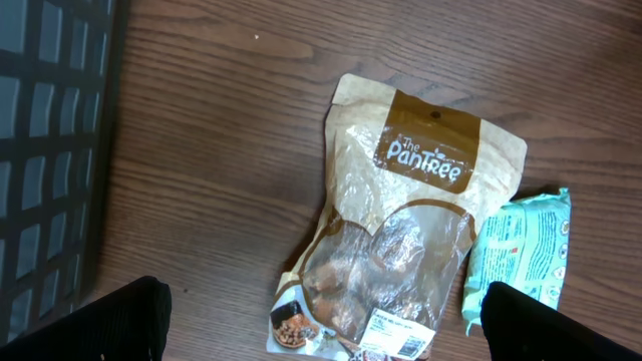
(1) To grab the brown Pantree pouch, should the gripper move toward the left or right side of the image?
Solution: right
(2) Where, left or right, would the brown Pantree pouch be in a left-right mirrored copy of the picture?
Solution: left
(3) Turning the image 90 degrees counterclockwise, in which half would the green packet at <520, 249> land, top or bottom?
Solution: top
